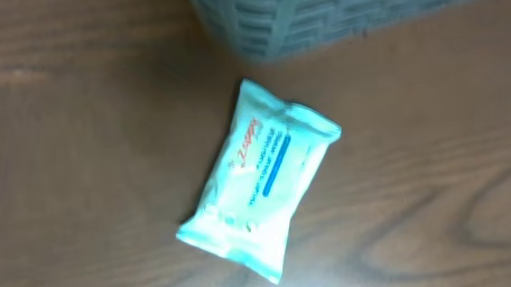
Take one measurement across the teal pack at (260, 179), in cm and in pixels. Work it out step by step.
Actual size ≈ 13.3 cm
Endpoints: (227, 258), (294, 103)
Apparent size = sqrt((294 - 227)^2 + (258 - 103)^2) = 169 px
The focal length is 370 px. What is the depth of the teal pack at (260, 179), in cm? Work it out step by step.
Depth = focal length * actual size / apparent size = 370 * 13.3 / 169 = 29.1 cm
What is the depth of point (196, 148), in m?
0.294
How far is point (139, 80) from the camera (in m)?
0.291
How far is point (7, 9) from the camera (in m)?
0.284
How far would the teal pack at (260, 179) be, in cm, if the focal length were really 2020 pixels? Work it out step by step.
Depth = focal length * actual size / apparent size = 2020 * 13.3 / 169 = 159.0 cm
